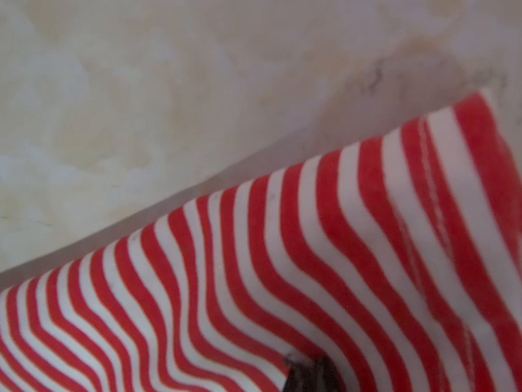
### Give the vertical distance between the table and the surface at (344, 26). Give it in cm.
Around 0.0 centimeters

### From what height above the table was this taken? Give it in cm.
Around 8.2 centimeters

